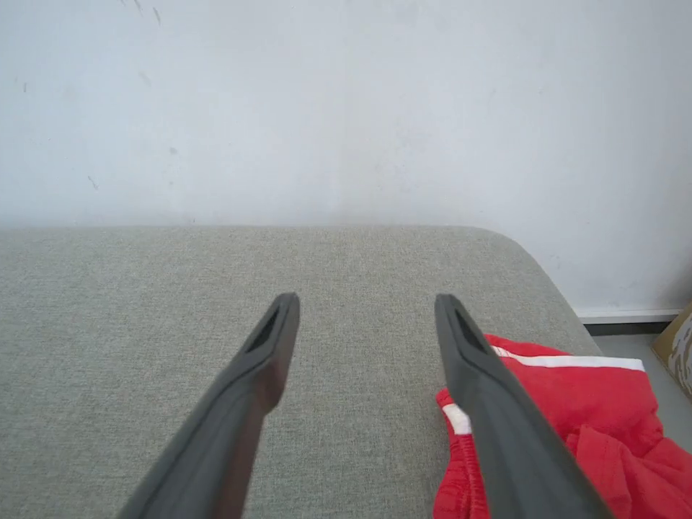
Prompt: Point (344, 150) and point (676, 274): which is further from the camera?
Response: point (676, 274)

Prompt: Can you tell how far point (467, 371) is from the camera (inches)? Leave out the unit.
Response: 3.0

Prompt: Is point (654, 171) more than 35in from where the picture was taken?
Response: Nope

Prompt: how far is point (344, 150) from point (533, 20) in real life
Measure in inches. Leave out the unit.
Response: 9.9

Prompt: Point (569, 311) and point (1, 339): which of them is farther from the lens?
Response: point (569, 311)

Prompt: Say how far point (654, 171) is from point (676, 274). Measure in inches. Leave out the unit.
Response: 10.4

